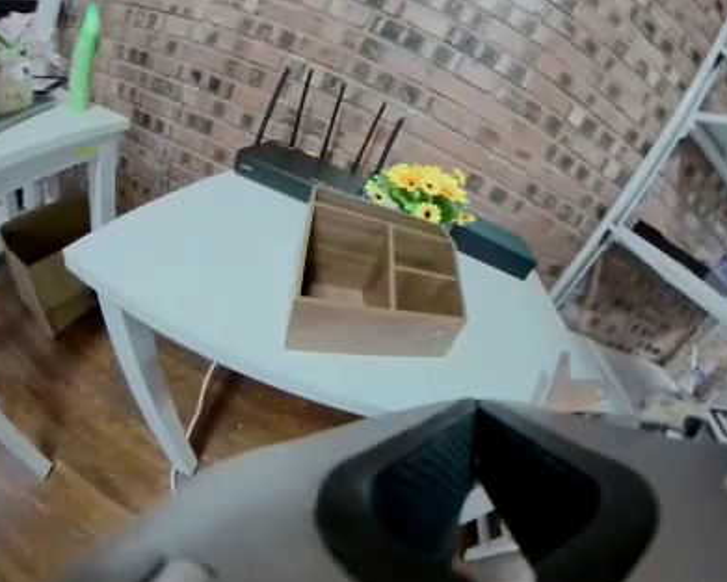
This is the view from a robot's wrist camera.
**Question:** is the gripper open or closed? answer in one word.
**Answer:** open

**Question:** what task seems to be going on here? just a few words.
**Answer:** maybe reaching for the wooden organizer

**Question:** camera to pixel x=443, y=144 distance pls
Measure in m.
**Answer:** 0.641m

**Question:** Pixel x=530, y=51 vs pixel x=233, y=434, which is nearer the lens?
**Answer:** pixel x=530, y=51

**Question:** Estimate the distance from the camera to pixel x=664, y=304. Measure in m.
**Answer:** 0.699m

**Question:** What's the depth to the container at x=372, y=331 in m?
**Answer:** 0.296m

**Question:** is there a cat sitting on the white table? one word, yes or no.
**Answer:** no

